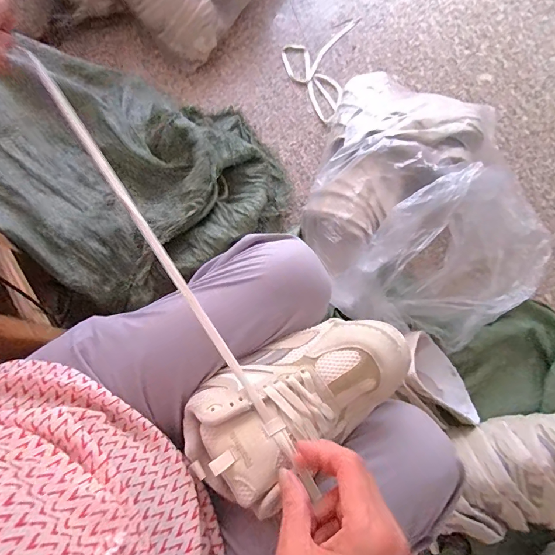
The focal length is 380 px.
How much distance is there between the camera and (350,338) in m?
0.351

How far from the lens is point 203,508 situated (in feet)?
1.146

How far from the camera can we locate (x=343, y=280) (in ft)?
2.300

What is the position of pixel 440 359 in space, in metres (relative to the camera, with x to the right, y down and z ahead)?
(0.334, 0.169, 0.787)

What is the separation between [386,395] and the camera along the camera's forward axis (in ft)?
1.273

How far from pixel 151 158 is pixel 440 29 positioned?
81.9 cm

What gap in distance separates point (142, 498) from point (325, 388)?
0.573 ft

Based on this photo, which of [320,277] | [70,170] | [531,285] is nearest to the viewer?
[320,277]

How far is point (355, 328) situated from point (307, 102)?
29.75 inches

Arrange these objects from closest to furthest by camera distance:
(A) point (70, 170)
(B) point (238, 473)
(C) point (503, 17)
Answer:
(B) point (238, 473), (A) point (70, 170), (C) point (503, 17)

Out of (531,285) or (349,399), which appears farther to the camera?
(531,285)

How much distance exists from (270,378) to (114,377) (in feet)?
0.485

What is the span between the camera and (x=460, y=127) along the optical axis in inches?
27.69

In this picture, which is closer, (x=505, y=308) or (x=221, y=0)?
(x=505, y=308)

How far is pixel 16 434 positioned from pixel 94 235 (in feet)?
1.552

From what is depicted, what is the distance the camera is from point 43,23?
2.998ft

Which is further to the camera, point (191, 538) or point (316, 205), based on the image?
point (316, 205)

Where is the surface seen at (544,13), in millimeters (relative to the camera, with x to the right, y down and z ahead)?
(699, -689, 1001)

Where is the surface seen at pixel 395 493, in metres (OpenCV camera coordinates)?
(0.103, 0.189, 0.335)

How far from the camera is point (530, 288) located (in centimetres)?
69.4

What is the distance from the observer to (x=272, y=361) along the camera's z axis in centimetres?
36.0

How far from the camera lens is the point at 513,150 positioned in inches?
35.96

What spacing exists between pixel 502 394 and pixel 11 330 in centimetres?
83.8
